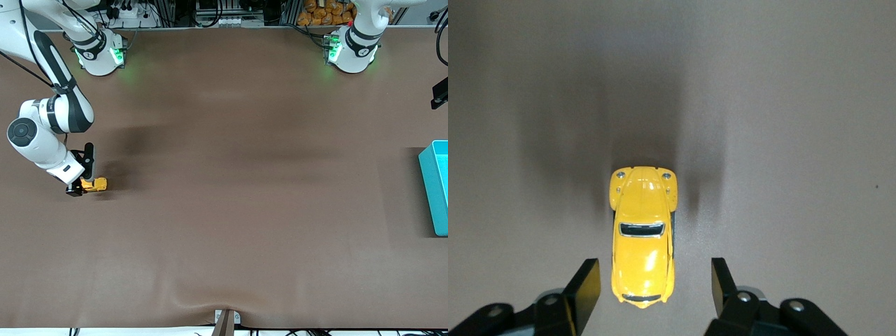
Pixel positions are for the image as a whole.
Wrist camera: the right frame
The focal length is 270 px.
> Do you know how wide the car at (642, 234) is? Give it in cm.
around 3.8 cm
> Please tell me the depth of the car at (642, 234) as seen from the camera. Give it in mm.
around 164 mm
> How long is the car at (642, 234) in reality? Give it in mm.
around 94 mm
